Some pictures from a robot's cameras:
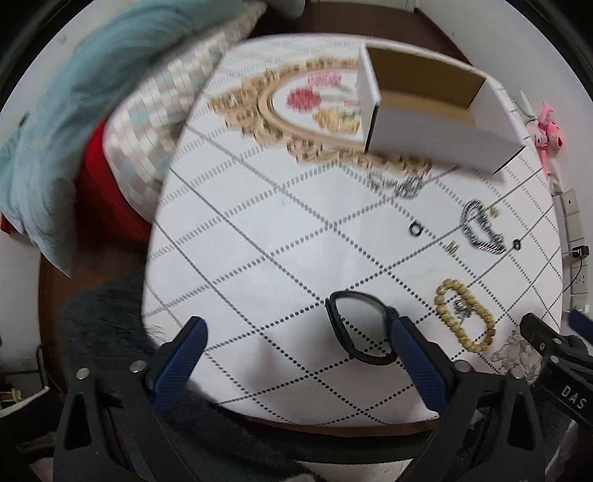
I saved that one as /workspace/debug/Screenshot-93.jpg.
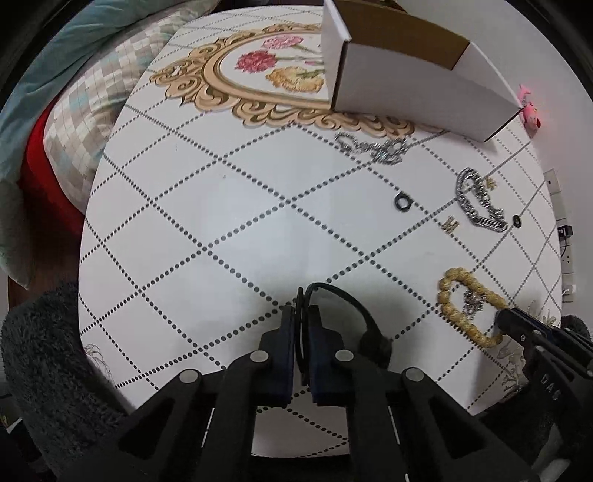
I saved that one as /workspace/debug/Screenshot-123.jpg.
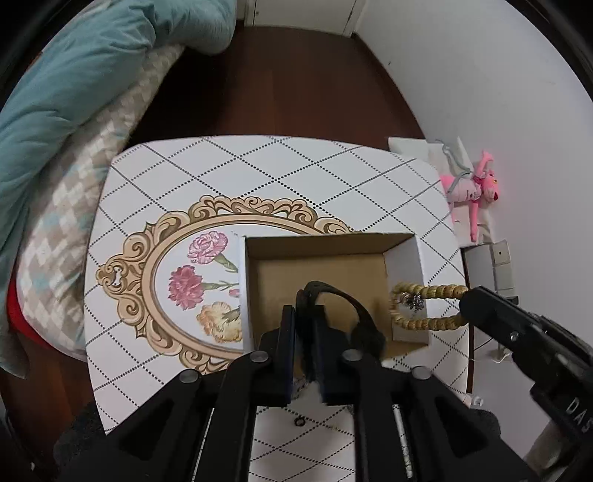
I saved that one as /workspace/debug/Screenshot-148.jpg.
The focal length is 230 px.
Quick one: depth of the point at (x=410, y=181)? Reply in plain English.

Roughly 33 cm.

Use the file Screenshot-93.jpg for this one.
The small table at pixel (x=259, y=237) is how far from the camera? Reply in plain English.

21 cm or so.

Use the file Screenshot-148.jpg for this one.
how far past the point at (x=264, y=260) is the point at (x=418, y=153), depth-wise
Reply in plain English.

42 cm farther.

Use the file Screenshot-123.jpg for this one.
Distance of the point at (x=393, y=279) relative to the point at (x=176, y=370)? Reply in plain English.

16 cm

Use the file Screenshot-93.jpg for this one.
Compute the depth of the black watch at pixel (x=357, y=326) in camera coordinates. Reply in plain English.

That's 19 cm.

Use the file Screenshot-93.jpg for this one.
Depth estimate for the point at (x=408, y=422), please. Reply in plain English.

Its depth is about 16 cm.

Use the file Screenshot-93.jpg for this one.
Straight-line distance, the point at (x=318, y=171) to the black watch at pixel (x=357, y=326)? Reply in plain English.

roughly 15 cm

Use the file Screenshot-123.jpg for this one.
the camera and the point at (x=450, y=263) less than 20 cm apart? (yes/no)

yes

